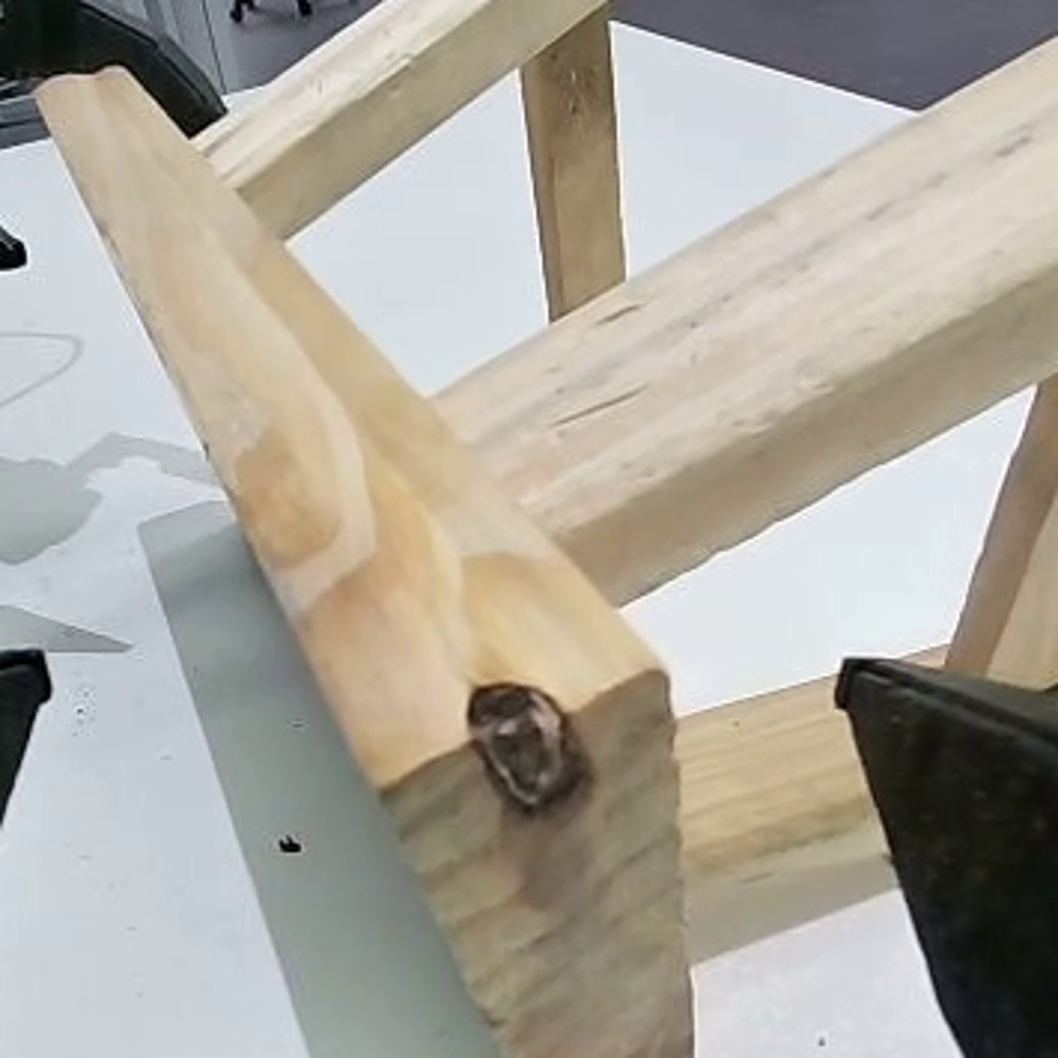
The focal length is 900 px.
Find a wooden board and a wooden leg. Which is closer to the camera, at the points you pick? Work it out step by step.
Wooden board: at (502, 710), depth ≈ 7.3 cm
Wooden leg: at (567, 99), depth ≈ 22.8 cm
Compare the depths: 7.3 < 22.8
Closer to the camera: wooden board
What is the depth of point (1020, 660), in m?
0.177
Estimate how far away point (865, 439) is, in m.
0.101
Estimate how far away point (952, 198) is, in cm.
10.5
